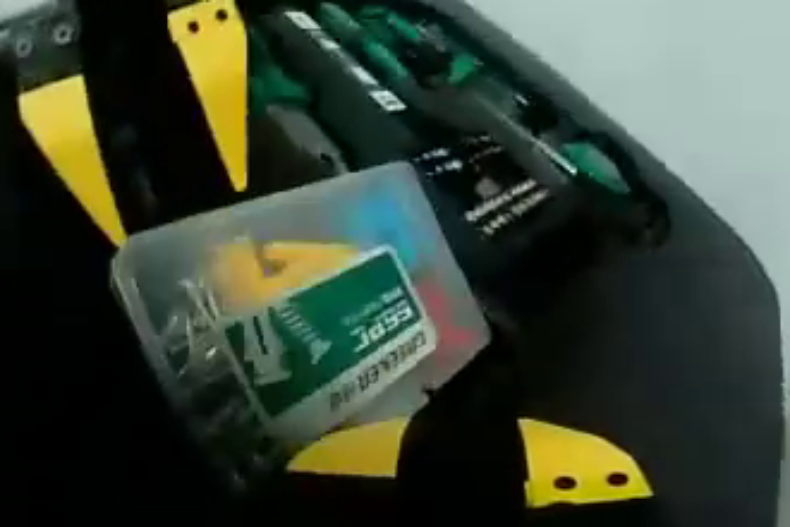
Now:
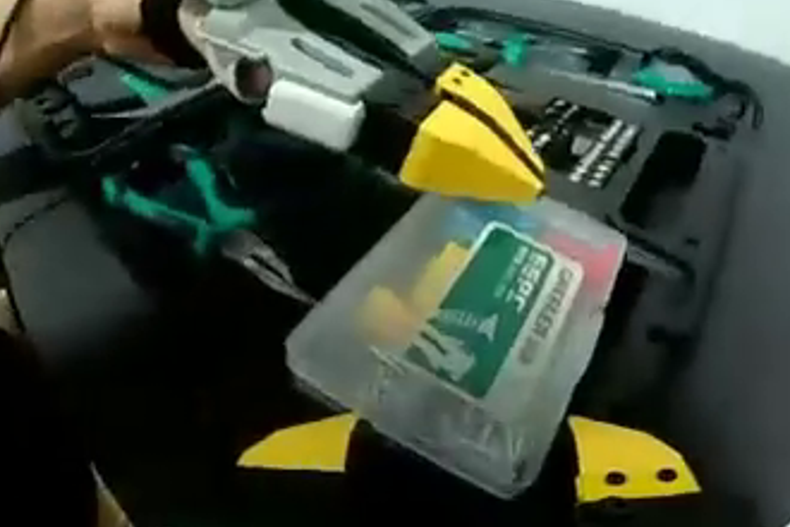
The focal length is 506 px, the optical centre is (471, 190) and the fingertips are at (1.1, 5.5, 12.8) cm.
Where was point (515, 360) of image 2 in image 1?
[324, 398]
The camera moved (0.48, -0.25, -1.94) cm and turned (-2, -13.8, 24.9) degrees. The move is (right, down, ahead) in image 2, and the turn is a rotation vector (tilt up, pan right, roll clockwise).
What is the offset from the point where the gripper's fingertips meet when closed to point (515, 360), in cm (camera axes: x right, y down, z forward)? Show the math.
In image 1: (324, 398)
Lens distortion: too large to triangulate
Estimated depth ≈ 14.0 cm
Right of the camera ≈ 1.3 cm
Down from the camera ≈ 4.9 cm
Offset = (right, down, depth) - fingertips = (1.3, 4.9, 14.0) - (1.1, 5.5, 12.8) = (0.2, -0.6, 1.2) cm
Between the fingers? maybe
